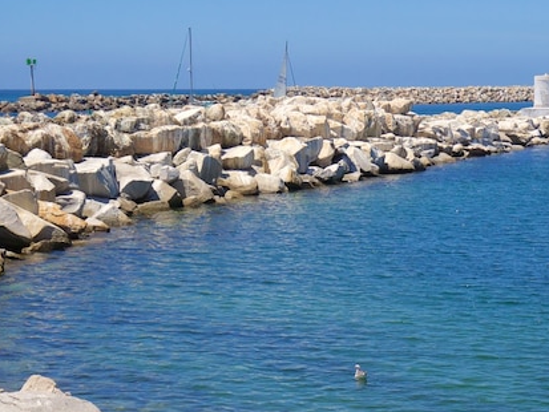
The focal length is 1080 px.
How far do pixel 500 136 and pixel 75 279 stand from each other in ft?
135

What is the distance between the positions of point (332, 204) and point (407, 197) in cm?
302

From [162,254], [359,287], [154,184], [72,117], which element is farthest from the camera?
[72,117]

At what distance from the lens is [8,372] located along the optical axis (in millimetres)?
13938

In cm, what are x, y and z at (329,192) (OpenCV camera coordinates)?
(184, -47, 3634)

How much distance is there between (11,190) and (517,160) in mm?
29506

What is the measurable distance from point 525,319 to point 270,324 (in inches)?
157

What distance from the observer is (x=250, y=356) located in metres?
14.8

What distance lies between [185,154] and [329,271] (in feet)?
45.8

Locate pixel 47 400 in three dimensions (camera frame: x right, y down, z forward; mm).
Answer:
(-2069, 1783, 10027)

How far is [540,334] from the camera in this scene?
15.6 m

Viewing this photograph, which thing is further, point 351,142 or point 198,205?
point 351,142

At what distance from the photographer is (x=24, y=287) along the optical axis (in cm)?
1984

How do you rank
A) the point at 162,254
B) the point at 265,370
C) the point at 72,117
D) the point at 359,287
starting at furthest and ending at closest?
the point at 72,117 > the point at 162,254 > the point at 359,287 > the point at 265,370

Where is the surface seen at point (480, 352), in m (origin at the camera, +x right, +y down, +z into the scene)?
(2.83, 2.02, 14.64)

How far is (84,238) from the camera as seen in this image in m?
25.6

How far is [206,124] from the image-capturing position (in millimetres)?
36538

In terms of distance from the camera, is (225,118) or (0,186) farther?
(225,118)

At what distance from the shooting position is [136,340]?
51.9ft

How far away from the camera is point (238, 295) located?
19.1 metres

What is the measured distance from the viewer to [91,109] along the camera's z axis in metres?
81.5

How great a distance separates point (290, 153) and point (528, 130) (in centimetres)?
2649

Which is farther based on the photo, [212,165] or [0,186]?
[212,165]
